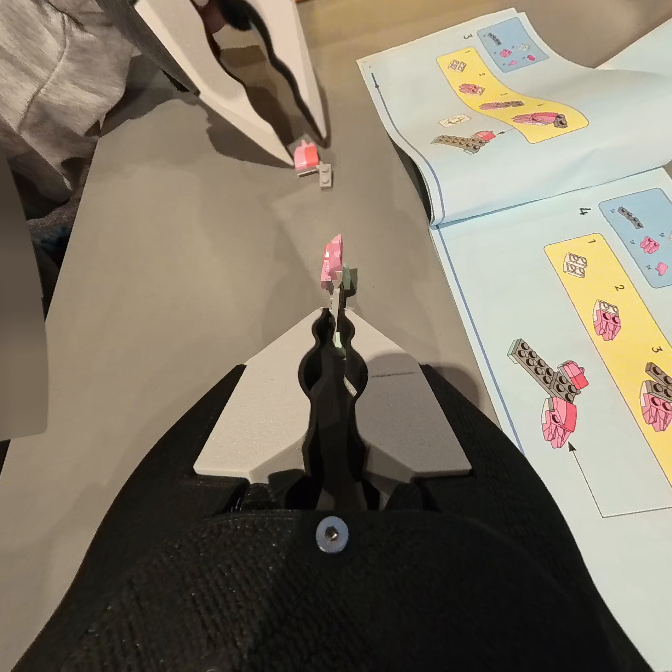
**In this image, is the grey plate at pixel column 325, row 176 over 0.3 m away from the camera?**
no

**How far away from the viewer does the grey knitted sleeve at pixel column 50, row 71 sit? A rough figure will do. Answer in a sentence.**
The distance between the camera and the grey knitted sleeve at pixel column 50, row 71 comes out to 0.22 m.

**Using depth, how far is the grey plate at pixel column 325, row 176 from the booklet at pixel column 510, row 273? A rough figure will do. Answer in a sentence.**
distance from the grey plate at pixel column 325, row 176 to the booklet at pixel column 510, row 273 is roughly 0.13 m

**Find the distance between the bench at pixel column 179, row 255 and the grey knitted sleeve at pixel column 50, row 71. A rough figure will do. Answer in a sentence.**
Going straight from the bench at pixel column 179, row 255 to the grey knitted sleeve at pixel column 50, row 71 covers 0.18 m.

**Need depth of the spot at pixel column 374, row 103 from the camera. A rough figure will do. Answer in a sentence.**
The image puts the spot at pixel column 374, row 103 at a depth of 0.21 m.

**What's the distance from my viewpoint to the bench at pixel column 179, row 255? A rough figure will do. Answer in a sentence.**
The z-distance from the camera to the bench at pixel column 179, row 255 is 0.19 m.

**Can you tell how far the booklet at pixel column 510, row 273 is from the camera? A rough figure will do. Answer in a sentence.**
The image puts the booklet at pixel column 510, row 273 at a depth of 0.15 m.

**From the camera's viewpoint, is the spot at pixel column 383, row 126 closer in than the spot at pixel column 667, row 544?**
no

